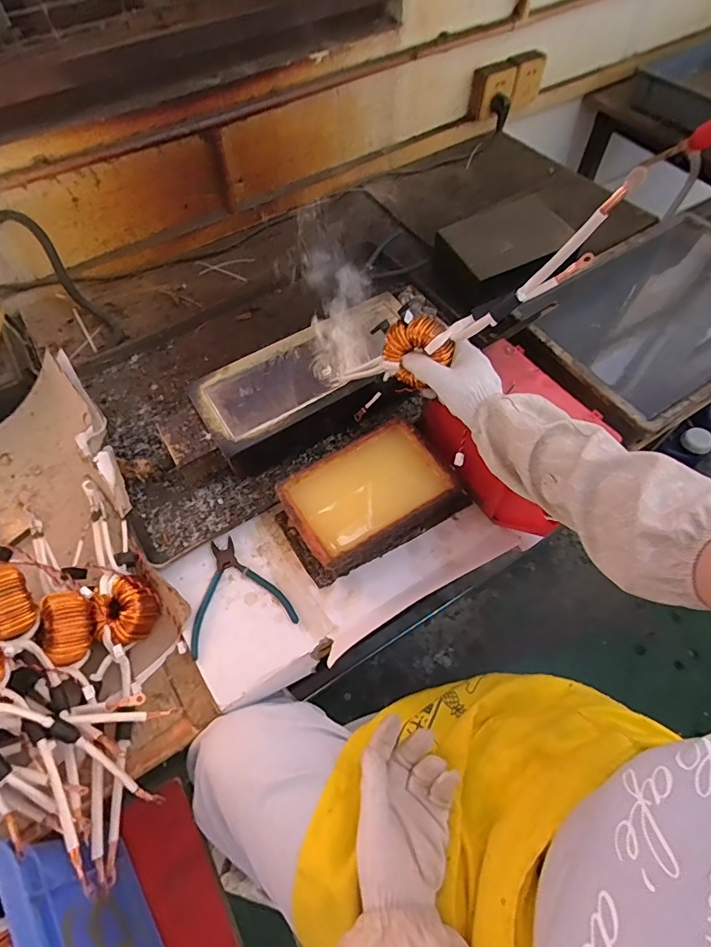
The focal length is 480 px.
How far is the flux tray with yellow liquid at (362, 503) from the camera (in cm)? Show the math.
Edges: (288, 541), (438, 459)
Physical span across the view ≈ 22.1 cm
Span in pixels = √((438 - 288)² + (541 - 459)²) = 171 px
Distance from the camera = focal length × physical span / span in pixels = 480 × 22.1 / 171 = 62.0 cm
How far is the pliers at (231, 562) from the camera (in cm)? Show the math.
Edges: (189, 650), (296, 611)
Physical span across the view ≈ 14.2 cm
Span in pixels = √((296 - 189)² + (650 - 611)²) = 114 px
Distance from the camera = focal length × physical span / span in pixels = 480 × 14.2 / 114 = 59.8 cm
